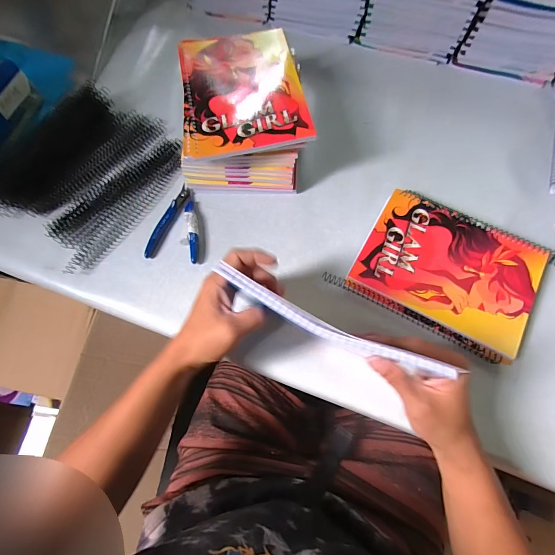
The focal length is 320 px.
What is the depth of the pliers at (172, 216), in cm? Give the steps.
Edge pixels: (191, 190), (191, 261)
True size parallel to the image plane: about 9.8 cm
Size in the image = 261 - 190 = 71 px
Depth = focal length * true size / size in the image = 320 * 9.8 / 71 = 44.2 cm
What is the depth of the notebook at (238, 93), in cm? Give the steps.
Edge pixels: (182, 141), (314, 124)
True size parallel to the image plane: about 16.9 cm
Size in the image = sqrt((314 - 182)^2 + (141 - 124)^2) = 133 px
Depth = focal length * true size / size in the image = 320 * 16.9 / 133 = 40.7 cm
